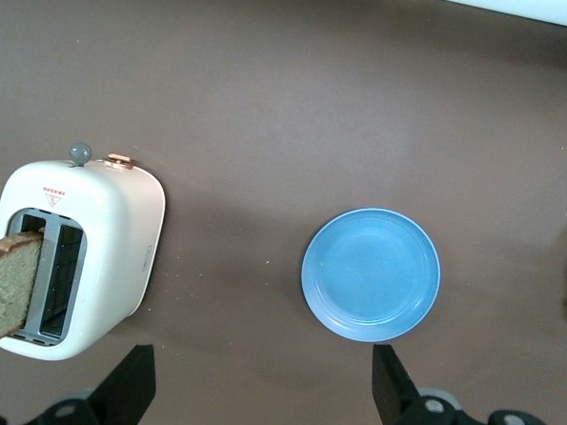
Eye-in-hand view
The spot at (253, 211) has a depth from the camera of 55.1cm.
The spot at (390, 105) is at a depth of 52.6cm.
Looking through the camera, the spot at (277, 52) is about 52.3cm away.
The camera's distance to the spot at (130, 299) comes out to 50.3cm.
In this image, the depth of the spot at (276, 159) is roughly 54.1cm.
The z-distance from the camera to the spot at (297, 295) is 56.4cm.
Looking through the camera, the spot at (526, 361) is about 56.5cm away.
